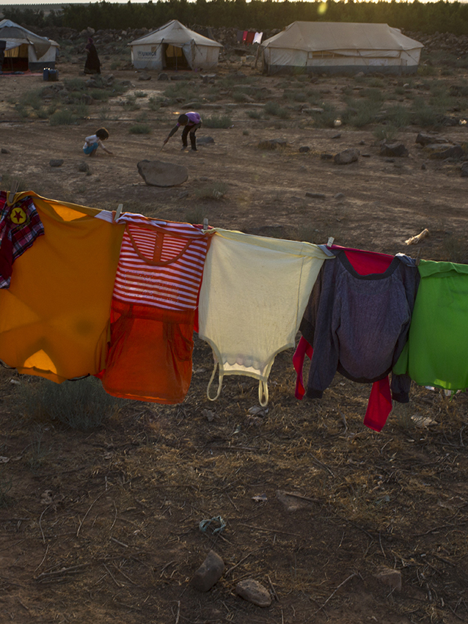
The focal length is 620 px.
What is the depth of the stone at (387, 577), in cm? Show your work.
Endpoints: (374, 576), (401, 576)
Real size ≈ 16.5 cm
Size in the image = 401 - 374 = 27 px
Depth = focal length · real size / size in the image = 620 · 16.5 / 27 = 378.9 cm
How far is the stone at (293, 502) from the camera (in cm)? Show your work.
Endpoints: (276, 496), (311, 505)
Real size ≈ 26.2 cm
Size in the image = √((311 - 276)² + (505 - 496)²) = 36 px
Depth = focal length · real size / size in the image = 620 · 26.2 / 36 = 451.2 cm
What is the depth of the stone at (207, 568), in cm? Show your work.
Endpoints: (220, 556), (196, 589)
Real size ≈ 24.4 cm
Size in the image = √((220 - 196)² + (589 - 556)²) = 41 px
Depth = focal length · real size / size in the image = 620 · 24.4 / 41 = 369.0 cm
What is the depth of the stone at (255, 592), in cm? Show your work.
Endpoints: (236, 584), (271, 601)
Real size ≈ 23.0 cm
Size in the image = √((271 - 236)² + (601 - 584)²) = 39 px
Depth = focal length · real size / size in the image = 620 · 23.0 / 39 = 365.6 cm
